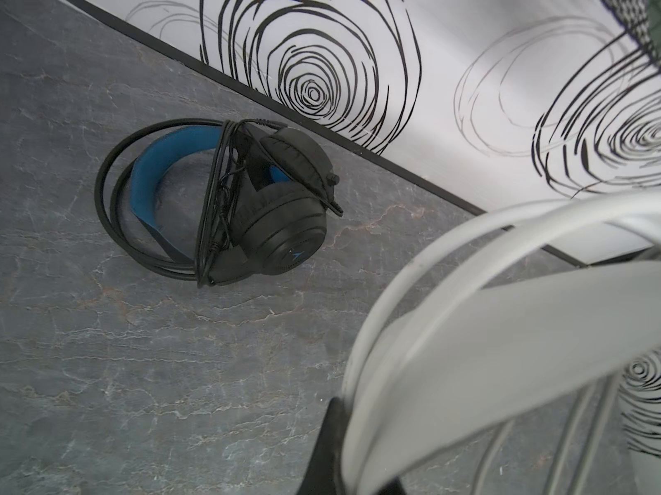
Prompt: Give me the range from the camera to the surface at (70, 248).
a. 102 millimeters b. 458 millimeters c. 168 millimeters d. 277 millimeters
Response: d. 277 millimeters

Prompt: Estimate how far from the lens the surface at (206, 313) is.
a. 138 millimeters b. 298 millimeters
Response: b. 298 millimeters

Prompt: Judging from the image, how far is the surface at (650, 124) from the surface at (70, 248)?
a. 2909 millimeters b. 712 millimeters c. 352 millimeters d. 1439 millimeters
Response: b. 712 millimeters

